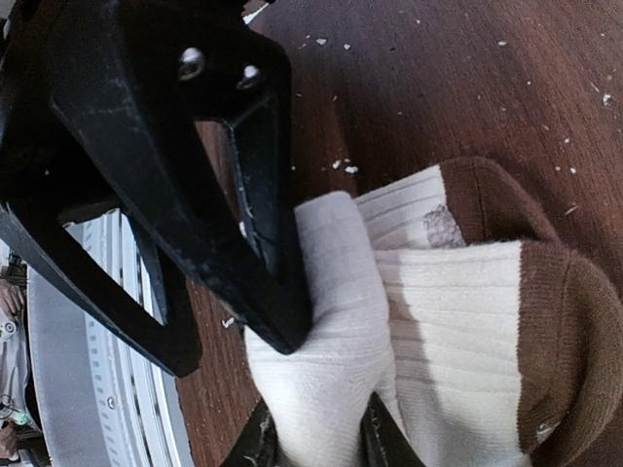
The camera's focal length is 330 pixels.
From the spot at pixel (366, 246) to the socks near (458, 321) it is 3.1 centimeters.
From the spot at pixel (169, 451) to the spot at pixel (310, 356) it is 16.1 centimeters.
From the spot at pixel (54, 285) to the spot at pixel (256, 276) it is 6.4 centimeters.
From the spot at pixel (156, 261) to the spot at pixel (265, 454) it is 7.0 centimeters.
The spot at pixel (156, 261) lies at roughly 10.2 centimeters from the camera.
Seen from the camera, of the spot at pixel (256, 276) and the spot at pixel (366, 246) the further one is the spot at pixel (366, 246).
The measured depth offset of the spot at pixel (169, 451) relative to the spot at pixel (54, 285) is 8.5 centimeters.
